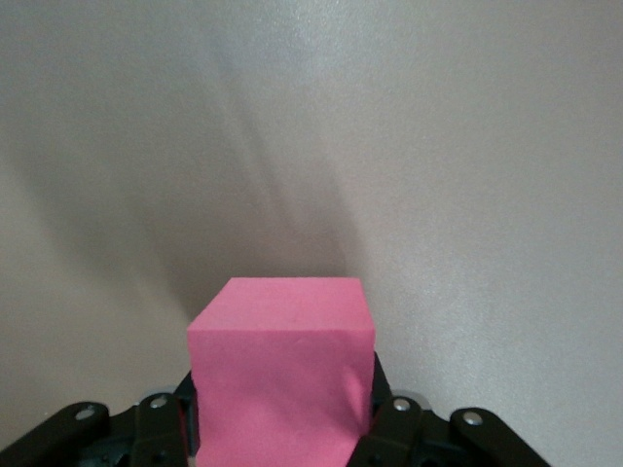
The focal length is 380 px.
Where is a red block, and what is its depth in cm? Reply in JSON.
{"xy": [282, 347], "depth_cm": 11.6}
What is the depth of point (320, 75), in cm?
17.1
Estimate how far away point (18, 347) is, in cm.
19.6
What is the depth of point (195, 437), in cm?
12.3
